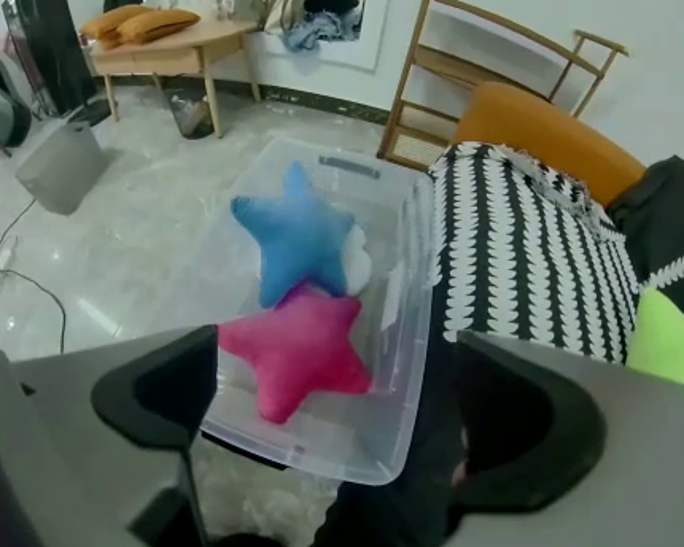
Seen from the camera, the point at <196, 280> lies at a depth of 43.8 cm.
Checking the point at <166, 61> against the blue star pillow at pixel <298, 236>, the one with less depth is the blue star pillow at pixel <298, 236>.
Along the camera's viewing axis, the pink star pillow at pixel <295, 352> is 44.9 cm out.
